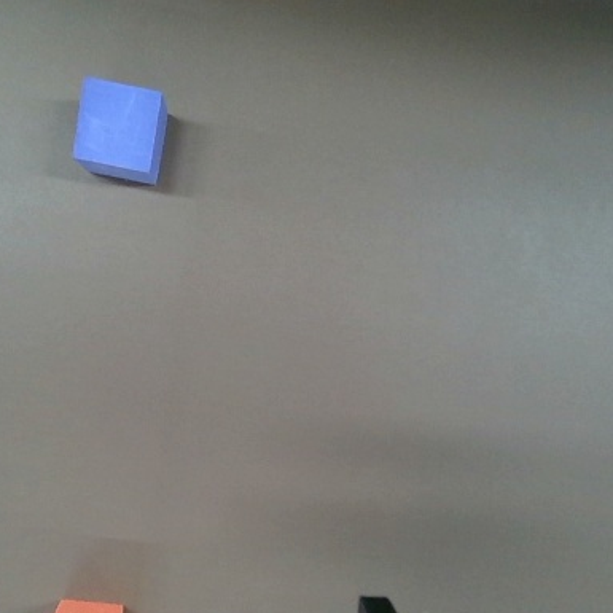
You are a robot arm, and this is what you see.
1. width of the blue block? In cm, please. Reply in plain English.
Edge to edge, the blue block spans 6.5 centimetres.
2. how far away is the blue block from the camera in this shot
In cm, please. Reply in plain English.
The z-distance from the camera to the blue block is 46.2 centimetres.
